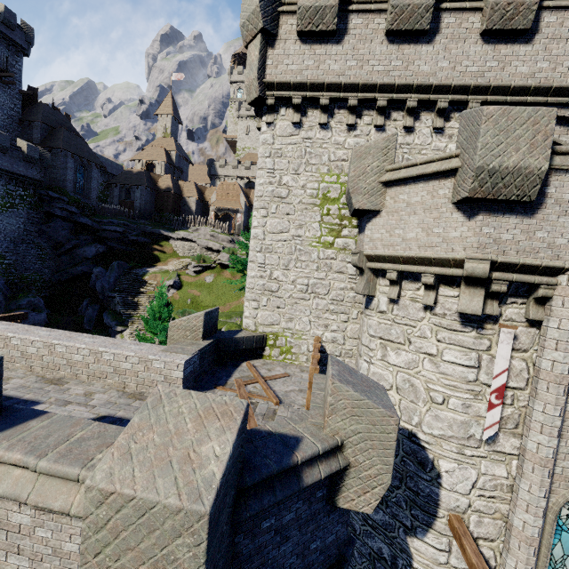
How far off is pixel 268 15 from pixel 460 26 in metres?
6.43

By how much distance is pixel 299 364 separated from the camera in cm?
1122

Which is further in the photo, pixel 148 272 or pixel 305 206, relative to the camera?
pixel 148 272

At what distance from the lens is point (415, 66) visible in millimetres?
9625

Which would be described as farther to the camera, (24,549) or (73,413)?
(73,413)

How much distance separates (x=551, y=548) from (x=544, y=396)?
4381 millimetres

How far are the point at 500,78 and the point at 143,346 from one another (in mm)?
14158

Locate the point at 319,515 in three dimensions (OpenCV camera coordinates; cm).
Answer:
(61, 400, 493)

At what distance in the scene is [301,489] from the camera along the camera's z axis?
4266 mm

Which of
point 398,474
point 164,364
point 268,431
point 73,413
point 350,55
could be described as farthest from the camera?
point 350,55

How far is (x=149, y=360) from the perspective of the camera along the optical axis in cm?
778

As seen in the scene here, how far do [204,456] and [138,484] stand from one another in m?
0.66

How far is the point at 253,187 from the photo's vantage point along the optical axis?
218 ft

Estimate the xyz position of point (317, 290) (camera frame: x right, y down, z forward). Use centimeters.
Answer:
(128, 22, 1094)

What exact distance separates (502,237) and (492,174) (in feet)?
4.71

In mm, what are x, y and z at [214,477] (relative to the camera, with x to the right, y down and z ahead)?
(-724, 2007, 2953)

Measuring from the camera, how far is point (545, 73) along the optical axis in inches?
358

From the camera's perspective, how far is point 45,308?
31.4m

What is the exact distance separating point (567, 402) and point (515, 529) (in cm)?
330

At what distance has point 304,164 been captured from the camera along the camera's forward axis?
10711 millimetres

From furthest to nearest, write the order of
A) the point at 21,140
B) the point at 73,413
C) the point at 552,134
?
the point at 21,140 → the point at 73,413 → the point at 552,134

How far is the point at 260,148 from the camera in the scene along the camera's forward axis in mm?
11086

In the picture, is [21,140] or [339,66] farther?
[21,140]
